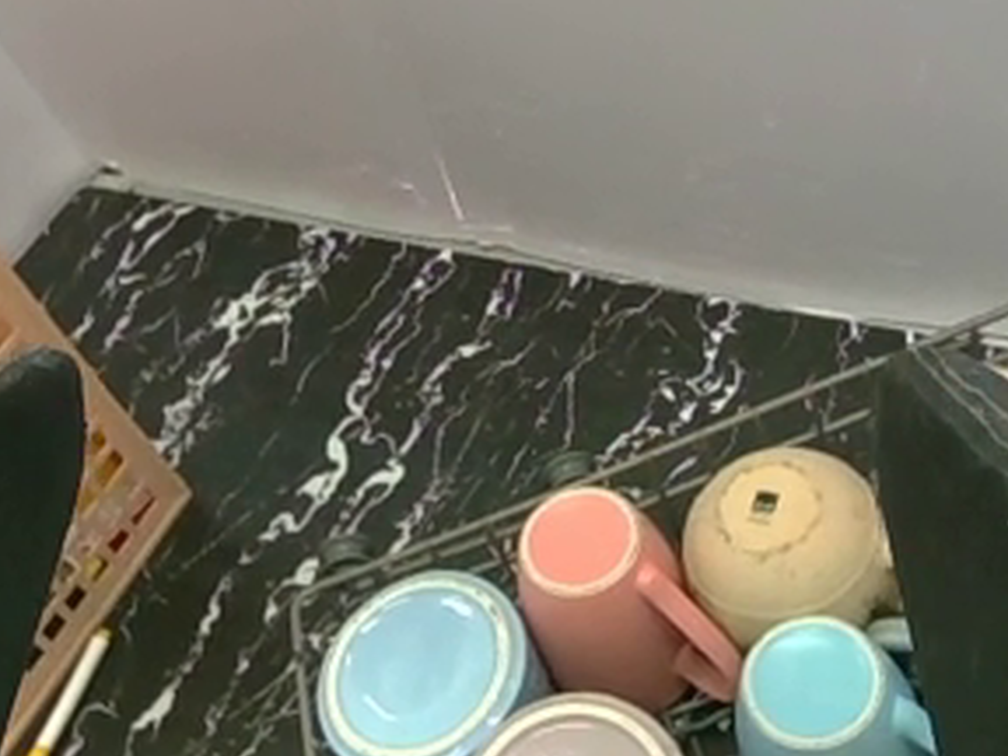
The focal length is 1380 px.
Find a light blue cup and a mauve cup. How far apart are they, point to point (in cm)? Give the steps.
Light blue cup: at (432, 666), depth ≈ 62.7 cm
Mauve cup: at (617, 624), depth ≈ 62.2 cm
Difference across the image ≈ 8.7 cm
Depth difference = 62.7 - 62.2 = 0.5 cm
Straight-line distance = √(difference across the image² + depth difference²) = √(8.7² + 0.5²) = 8.7 cm
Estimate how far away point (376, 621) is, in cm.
65.4
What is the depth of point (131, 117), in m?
1.101
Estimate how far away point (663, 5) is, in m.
0.755
